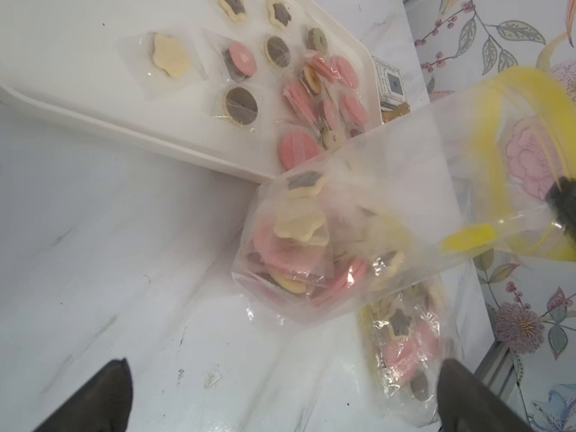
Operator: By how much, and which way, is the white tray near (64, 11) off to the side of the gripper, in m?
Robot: 0.136 to the left
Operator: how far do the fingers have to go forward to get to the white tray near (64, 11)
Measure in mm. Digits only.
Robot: 172
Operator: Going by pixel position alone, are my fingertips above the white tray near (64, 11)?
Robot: no
